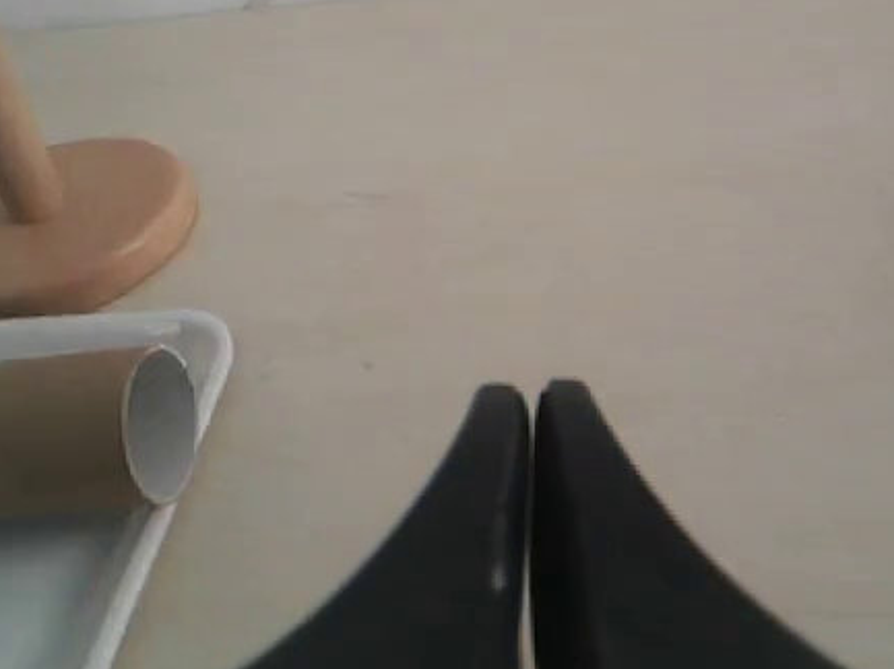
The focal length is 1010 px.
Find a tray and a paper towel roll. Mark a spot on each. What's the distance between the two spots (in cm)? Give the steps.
Tray: pixel (7, 618), depth ≈ 31.2 cm
Paper towel roll: pixel (89, 432), depth ≈ 30.4 cm
Gap in the image plane ≈ 6.5 cm
Depth gap = 31.2 - 30.4 = 0.8 cm
Total distance = sqrt(gap in the image plane^2 + depth gap^2) = sqrt(6.5^2 + 0.8^2) = 6.5 cm
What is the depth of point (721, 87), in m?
0.528
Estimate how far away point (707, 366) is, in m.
0.365
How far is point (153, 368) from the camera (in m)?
0.330
